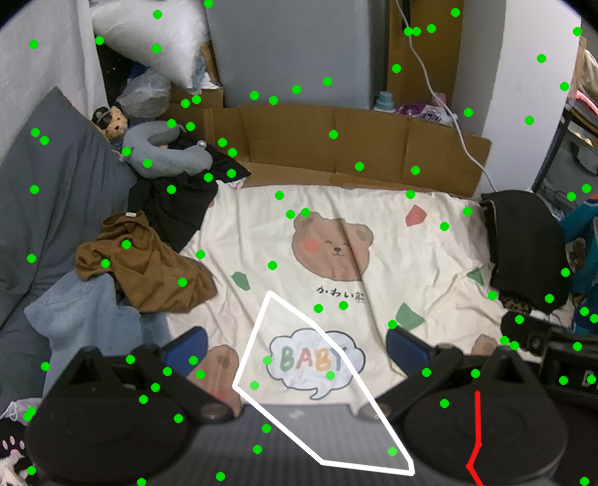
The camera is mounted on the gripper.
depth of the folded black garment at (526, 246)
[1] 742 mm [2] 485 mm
2
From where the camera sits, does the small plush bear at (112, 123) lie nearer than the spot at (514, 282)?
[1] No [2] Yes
1
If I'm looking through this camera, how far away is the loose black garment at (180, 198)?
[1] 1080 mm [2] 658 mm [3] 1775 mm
2
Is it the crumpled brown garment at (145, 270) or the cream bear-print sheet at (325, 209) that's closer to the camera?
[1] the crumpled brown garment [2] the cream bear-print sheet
1
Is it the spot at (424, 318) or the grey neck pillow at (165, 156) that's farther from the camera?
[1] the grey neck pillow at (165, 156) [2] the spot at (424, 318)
1
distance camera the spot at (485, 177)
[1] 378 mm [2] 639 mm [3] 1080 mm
2
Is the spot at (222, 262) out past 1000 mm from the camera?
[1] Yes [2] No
2
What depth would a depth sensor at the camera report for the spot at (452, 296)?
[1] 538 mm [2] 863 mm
1
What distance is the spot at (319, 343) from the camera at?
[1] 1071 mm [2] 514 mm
2
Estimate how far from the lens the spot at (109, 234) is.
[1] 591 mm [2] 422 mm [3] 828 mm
1
